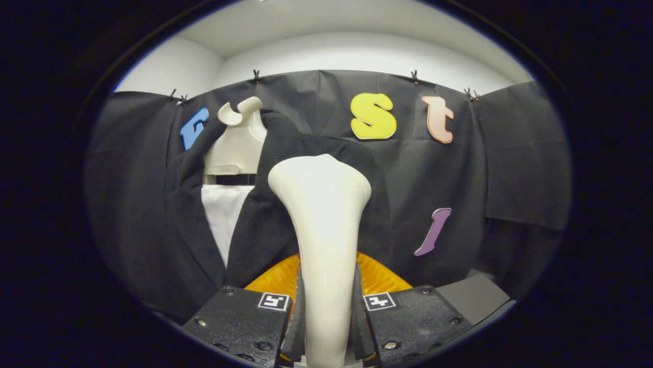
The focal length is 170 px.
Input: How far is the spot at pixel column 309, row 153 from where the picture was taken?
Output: 18.8 centimetres.
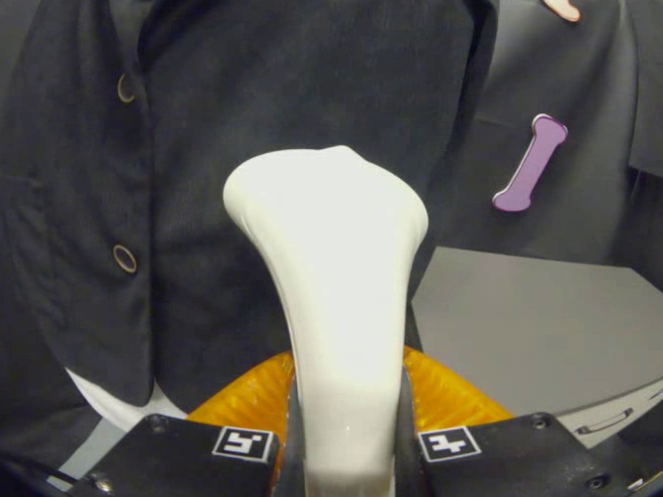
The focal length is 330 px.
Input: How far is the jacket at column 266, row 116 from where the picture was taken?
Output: 16.6 centimetres.
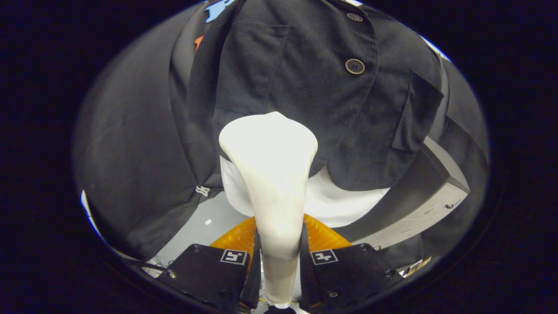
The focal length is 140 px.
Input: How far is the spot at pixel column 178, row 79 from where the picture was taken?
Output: 50.3 centimetres.
